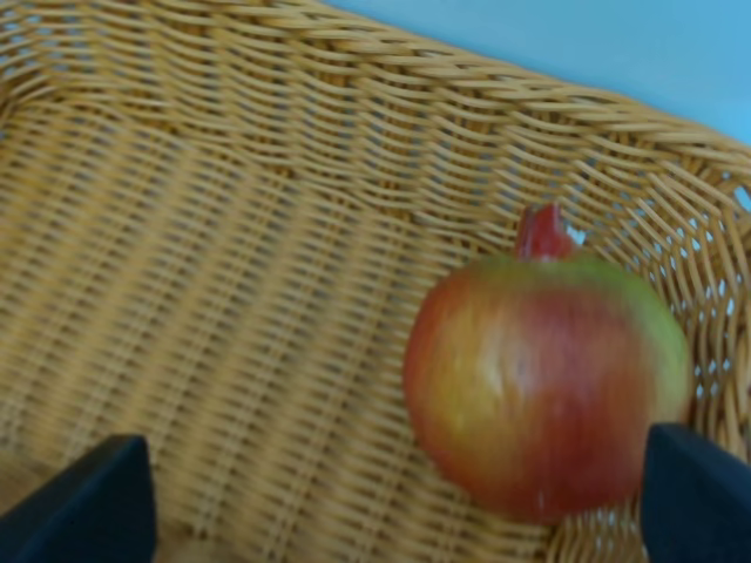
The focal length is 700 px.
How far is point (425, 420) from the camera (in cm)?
19.2
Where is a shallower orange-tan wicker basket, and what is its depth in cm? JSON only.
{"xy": [243, 182], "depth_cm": 25.8}
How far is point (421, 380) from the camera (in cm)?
19.3
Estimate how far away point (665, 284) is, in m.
0.223
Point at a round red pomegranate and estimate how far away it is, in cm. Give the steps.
Position in the image: (546, 358)
Opposite edges: (454, 482), (634, 274)
Size in pixels = sqrt((634 - 454)^2 + (482 - 274)^2) = 275 px
Actual size ≈ 7.4 cm
Distance = focal length * actual size / size in pixels = 700 * 7.4 / 275 = 18.8 cm
